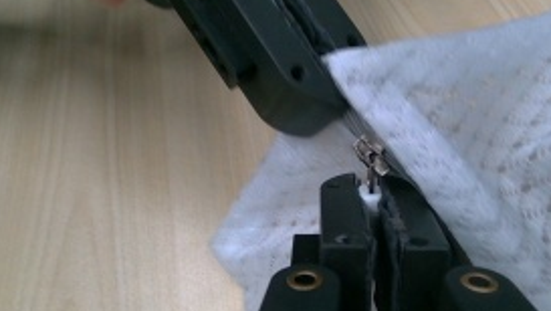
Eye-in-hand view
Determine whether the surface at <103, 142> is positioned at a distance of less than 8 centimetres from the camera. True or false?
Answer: false
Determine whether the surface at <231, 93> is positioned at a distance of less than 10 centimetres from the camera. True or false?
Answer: false
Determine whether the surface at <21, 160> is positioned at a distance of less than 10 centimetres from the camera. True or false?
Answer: false
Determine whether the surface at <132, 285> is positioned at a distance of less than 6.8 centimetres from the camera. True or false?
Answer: false
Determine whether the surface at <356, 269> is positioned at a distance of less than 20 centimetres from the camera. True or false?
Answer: true
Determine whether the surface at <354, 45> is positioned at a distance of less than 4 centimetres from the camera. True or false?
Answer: false
